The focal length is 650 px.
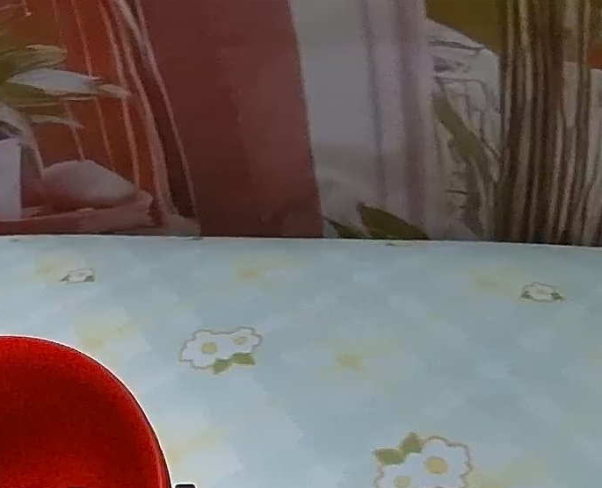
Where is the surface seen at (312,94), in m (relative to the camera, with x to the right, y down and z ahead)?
(0.012, -0.110, 0.479)

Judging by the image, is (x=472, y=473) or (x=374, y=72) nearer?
(x=472, y=473)

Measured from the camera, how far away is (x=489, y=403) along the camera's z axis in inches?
12.47

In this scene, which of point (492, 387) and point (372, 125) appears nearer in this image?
point (492, 387)

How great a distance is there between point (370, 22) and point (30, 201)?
353 mm

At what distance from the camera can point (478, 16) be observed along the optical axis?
415 mm

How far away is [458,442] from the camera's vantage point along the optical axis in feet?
0.977

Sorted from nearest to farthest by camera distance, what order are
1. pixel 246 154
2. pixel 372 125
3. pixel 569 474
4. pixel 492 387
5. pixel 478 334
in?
pixel 569 474 → pixel 492 387 → pixel 478 334 → pixel 372 125 → pixel 246 154

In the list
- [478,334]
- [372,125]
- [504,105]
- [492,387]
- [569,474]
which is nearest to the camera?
[569,474]

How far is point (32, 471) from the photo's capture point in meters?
0.163

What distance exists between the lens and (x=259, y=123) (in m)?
0.504

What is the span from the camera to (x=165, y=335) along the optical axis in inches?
15.14

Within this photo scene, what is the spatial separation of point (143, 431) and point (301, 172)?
40.1cm

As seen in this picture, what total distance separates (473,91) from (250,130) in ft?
0.574

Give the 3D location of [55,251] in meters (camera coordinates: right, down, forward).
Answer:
(-0.189, 0.004, 0.486)

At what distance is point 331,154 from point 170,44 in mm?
146

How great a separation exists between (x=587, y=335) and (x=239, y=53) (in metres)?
0.302

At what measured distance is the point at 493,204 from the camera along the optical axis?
0.494 metres

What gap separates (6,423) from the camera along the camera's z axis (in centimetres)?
16.2

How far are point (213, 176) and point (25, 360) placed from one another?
0.395 m

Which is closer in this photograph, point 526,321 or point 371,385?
point 371,385

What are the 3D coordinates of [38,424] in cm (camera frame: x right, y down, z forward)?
(-7.0, 4.8, 16.1)

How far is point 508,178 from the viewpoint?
47.7cm
